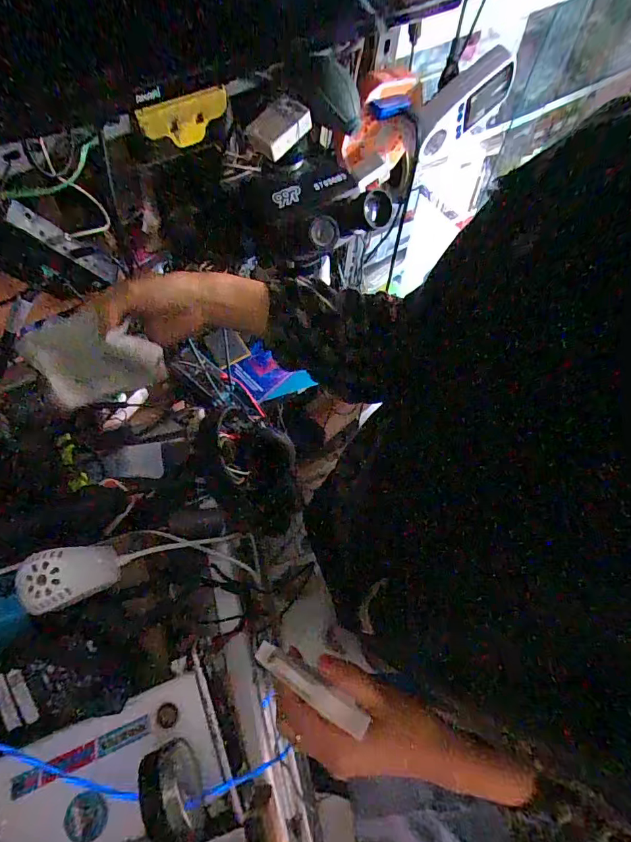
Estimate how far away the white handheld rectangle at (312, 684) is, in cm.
31.3
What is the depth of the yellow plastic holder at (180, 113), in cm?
46.4
